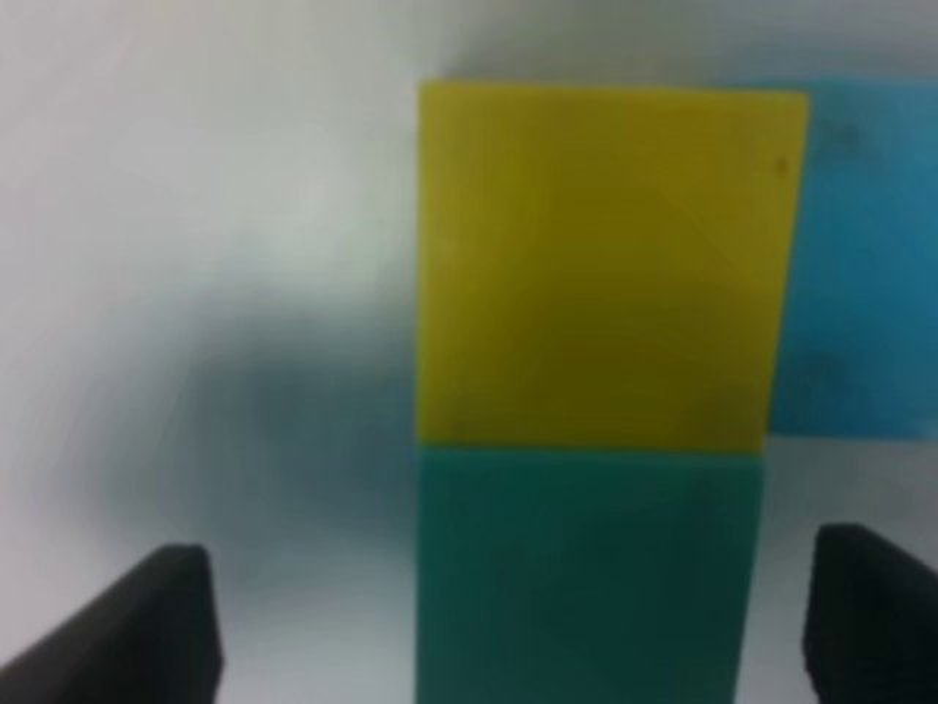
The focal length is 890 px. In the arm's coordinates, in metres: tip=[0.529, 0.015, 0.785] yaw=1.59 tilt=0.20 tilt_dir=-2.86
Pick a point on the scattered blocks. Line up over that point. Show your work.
Scattered blocks: pixel (594, 395)
Where the gripper would land: (490, 575)
Offset right in the picture ≈ 0.012 m
Offset up in the picture ≈ 0.028 m
Picture right, in the arm's axes = (cos(yaw), sin(yaw)) = (cos(1.59), sin(1.59)) = (-0.019, 1.000)
Picture up, in the arm's axes = (-sin(yaw), cos(yaw)) = (-1.000, -0.019)
Move = offset right × picture right + offset up × picture up = 0.012 × (-0.019, 1.000) + 0.028 × (-1.000, -0.019) = (-0.028, 0.011) m
New position = tip + move = (0.529, 0.015) + (-0.028, 0.011) = (0.501, 0.026) m
Length of the move = √((-0.028)² + 0.011²) = 0.030 m
Lined up before moving (within 0.02 m)? 0.030 ≥ 0.02, so no
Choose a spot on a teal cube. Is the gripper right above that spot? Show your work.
Teal cube: pixel (586, 581)
Where the gripper would land: (490, 575)
Offset right in the picture ≈ 0.012 m
Offset up in the picture ≈ 0.003 m
Picture right, in the arm's axes = (cos(yaw), sin(yaw)) = (cos(1.59), sin(1.59)) = (-0.019, 1.000)
Picture up, in the arm's axes = (-sin(yaw), cos(yaw)) = (-1.000, -0.019)
Move = offset right × picture right + offset up × picture up = 0.012 × (-0.019, 1.000) + 0.003 × (-1.000, -0.019) = (-0.003, 0.012) m
New position = tip + move = (0.529, 0.015) + (-0.003, 0.012) = (0.526, 0.027) m
Length of the move = √((-0.003)² + 0.012²) = 0.012 m
Lined up (within 0.02 m)? 0.012 < 0.02, so yes
